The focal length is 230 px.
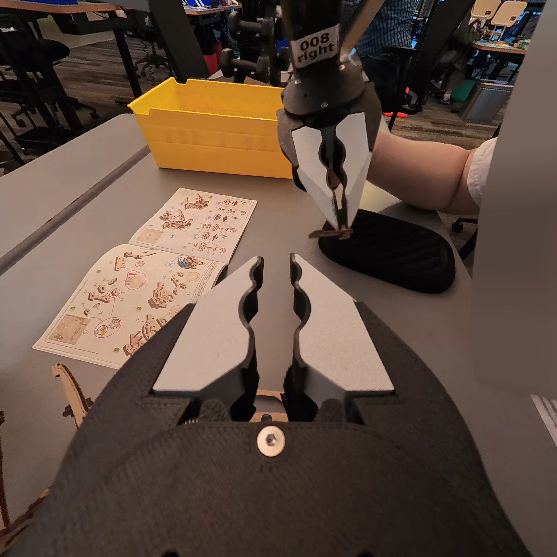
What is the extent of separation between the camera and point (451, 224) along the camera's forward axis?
1625 millimetres

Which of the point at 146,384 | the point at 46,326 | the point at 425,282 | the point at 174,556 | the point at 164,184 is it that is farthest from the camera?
the point at 164,184

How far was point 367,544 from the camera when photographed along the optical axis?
3.8 cm

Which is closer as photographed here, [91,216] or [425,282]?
[425,282]

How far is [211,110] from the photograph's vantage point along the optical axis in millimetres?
539

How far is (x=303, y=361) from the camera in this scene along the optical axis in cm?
7.2

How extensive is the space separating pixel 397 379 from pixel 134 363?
78mm

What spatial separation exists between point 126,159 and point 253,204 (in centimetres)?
29.0

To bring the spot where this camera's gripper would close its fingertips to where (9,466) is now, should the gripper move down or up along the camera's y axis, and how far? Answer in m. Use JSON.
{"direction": "down", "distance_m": 0.148}

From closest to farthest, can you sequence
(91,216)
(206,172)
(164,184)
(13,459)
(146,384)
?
(146,384) < (13,459) < (91,216) < (164,184) < (206,172)

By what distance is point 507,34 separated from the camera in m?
3.432

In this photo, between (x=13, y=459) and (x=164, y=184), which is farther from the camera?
(x=164, y=184)

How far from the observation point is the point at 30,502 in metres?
0.156

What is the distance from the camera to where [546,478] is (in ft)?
0.603

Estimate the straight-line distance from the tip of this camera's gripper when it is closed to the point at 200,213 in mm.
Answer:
266

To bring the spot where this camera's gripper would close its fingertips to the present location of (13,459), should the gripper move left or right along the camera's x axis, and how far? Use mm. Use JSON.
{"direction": "left", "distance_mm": 192}

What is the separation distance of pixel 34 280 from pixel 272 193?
1.146 feet

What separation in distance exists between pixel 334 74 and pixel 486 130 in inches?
165.75

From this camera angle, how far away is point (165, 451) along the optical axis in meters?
0.049

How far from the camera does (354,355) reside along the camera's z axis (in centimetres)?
7.4

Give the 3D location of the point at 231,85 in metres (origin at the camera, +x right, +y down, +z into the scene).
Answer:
(-0.102, -0.415, 0.503)

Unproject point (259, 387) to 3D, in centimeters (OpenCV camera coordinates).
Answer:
(-1.8, 9.9, 21.3)

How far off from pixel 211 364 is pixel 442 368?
0.845 ft

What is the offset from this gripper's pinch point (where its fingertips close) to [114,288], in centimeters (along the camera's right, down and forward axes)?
(-17.8, 2.5, 10.2)

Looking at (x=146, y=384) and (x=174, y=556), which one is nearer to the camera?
(x=174, y=556)

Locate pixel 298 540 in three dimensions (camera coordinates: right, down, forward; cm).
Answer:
(0.3, 4.3, 3.8)

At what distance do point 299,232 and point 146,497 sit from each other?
34.1cm
